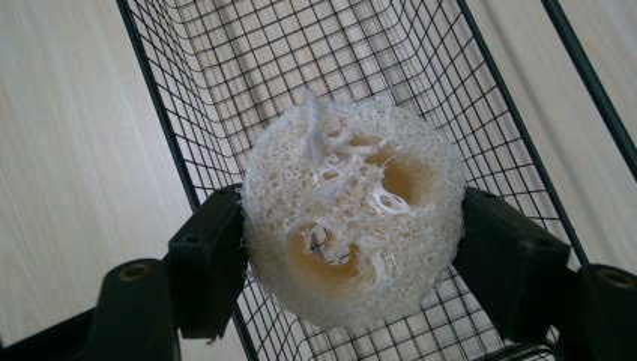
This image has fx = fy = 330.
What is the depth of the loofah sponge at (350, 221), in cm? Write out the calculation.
Physical size ≈ 5.0 cm
Edges: (335, 326), (368, 101)
Apparent size = √((368 − 335)² + (326 − 101)²) = 227 px
Depth = focal length × physical size ÷ apparent size = 330 × 5.0 ÷ 227 = 7.3 cm
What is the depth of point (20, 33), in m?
0.242
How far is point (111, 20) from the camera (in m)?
0.239
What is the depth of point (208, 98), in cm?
23.0
